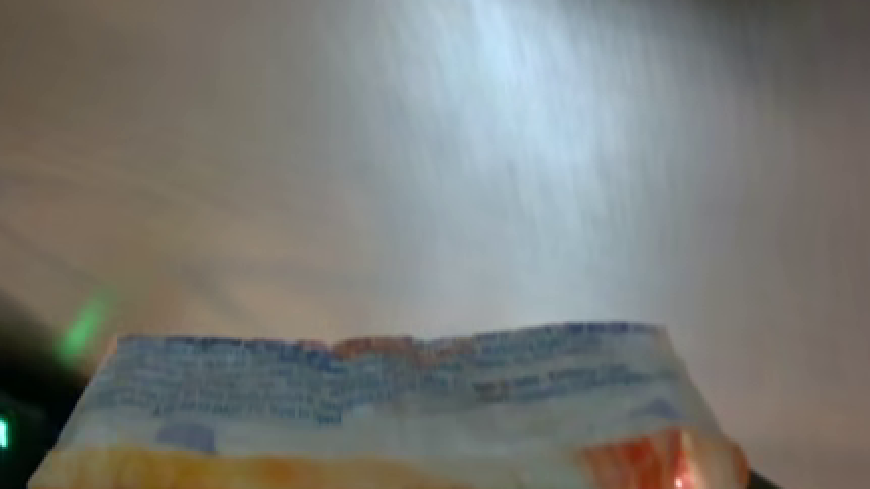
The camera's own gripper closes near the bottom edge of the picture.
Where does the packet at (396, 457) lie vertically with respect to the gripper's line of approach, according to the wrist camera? Up 0.027 meters.
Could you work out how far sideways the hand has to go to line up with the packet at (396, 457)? Right 0.003 meters.
